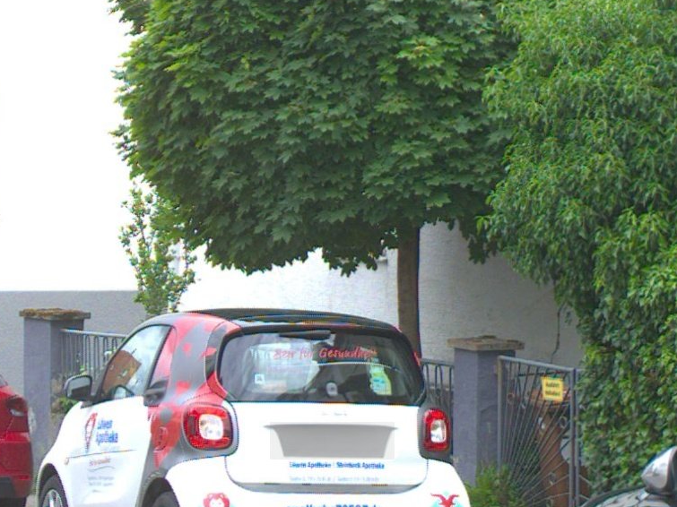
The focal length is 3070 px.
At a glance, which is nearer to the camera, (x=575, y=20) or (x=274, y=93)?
(x=575, y=20)

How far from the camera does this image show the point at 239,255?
23.3 meters

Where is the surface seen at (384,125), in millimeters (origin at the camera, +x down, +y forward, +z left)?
(-862, 20983, -309)

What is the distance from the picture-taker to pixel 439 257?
22.9m

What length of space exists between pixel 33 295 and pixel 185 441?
15915mm

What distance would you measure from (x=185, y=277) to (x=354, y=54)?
5.53 metres

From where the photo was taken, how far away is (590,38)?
18.5 m

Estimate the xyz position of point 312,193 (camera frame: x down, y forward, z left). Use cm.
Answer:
(-41, 2142, 18)

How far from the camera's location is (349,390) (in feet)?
51.9

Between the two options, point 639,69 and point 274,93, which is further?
point 274,93

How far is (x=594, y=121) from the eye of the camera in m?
18.5

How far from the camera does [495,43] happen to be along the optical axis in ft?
68.6

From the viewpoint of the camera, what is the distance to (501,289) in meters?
24.4

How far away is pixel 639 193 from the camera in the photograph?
1796 cm

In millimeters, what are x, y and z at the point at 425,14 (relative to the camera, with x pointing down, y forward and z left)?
(-1610, 20915, -591)

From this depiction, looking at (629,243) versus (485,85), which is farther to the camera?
(485,85)

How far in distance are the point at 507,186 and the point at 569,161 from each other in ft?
7.49

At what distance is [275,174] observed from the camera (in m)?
21.6

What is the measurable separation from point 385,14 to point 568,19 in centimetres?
212

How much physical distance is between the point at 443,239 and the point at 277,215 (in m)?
1.37

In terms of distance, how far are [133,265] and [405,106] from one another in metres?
11.7
